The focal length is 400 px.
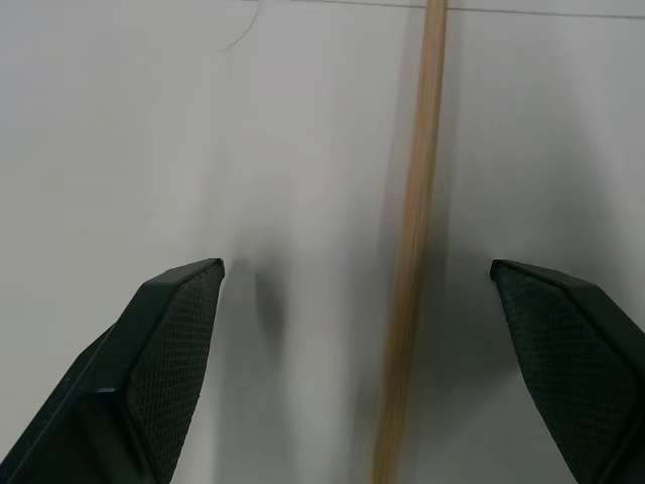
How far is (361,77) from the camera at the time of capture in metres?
0.12

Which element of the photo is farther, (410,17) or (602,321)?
(410,17)

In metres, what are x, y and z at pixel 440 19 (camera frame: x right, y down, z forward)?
(0.037, -0.071, 0.123)

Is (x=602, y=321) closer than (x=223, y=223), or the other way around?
(x=602, y=321)

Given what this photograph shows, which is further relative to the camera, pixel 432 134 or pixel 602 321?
pixel 432 134

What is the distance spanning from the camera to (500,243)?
0.10m

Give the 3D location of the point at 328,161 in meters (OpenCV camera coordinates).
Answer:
(0.002, -0.024, 0.113)

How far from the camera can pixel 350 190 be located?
11.0 cm

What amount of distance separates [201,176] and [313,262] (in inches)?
1.71

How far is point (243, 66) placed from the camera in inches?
5.05

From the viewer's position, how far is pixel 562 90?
0.376ft

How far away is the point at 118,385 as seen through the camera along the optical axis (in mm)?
55

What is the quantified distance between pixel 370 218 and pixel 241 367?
0.168 feet

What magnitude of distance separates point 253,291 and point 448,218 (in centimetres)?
5.5

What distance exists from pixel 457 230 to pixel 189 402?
0.07 meters

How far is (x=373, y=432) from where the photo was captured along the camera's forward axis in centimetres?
9.1

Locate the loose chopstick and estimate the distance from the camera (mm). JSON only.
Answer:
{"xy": [412, 252], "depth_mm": 101}

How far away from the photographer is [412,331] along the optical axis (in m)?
0.10
